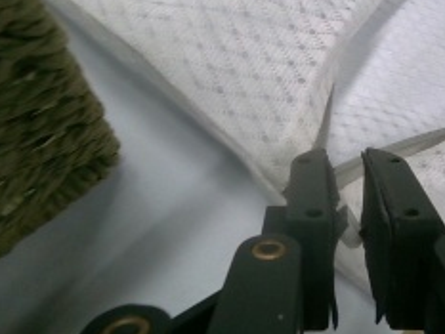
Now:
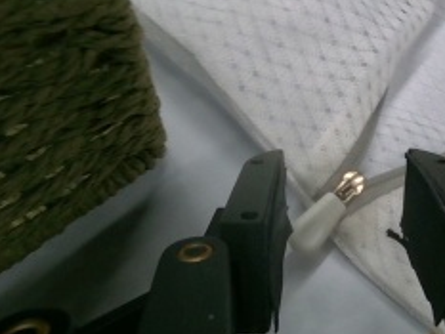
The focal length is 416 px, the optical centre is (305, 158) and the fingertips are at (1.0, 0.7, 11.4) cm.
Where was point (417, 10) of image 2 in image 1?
out of view
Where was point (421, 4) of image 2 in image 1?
out of view
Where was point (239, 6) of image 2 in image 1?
out of view
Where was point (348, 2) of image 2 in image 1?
out of view
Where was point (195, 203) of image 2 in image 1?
[155, 210]
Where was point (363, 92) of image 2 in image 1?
[324, 76]
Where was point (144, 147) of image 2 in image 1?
[92, 157]
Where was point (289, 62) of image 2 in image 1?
[245, 50]
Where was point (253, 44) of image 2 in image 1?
[204, 36]
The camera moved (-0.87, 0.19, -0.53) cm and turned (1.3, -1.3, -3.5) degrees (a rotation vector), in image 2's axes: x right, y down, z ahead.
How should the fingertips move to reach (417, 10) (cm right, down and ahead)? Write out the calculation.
In image 1: out of view, so can't triangulate
Estimated depth: about 17.7 cm
Right of the camera = (x - centre x) * depth / focal length = (417 - 305) * 17.7 / 416 = 4.8 cm
Down from the camera = (y - centre y) * depth / focal length = (10 - 158) * 17.7 / 416 = -6.3 cm
Offset = (right, down, depth) - fingertips = (4.8, -6.3, 17.7) - (1.0, 0.7, 11.4) = (3.8, -7.0, 6.3) cm
Between the fingers? no
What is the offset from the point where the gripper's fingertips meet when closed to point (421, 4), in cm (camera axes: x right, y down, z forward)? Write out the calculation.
In image 1: out of view, so can't triangulate
Estimated depth: about 17.9 cm
Right of the camera = (x - centre x) * depth / focal length = (421 - 305) * 17.9 / 416 = 5.0 cm
Down from the camera = (y - centre y) * depth / focal length = (4 - 158) * 17.9 / 416 = -6.6 cm
Offset = (right, down, depth) - fingertips = (5.0, -6.6, 17.9) - (1.0, 0.7, 11.4) = (4.0, -7.3, 6.5) cm
Between the fingers? no
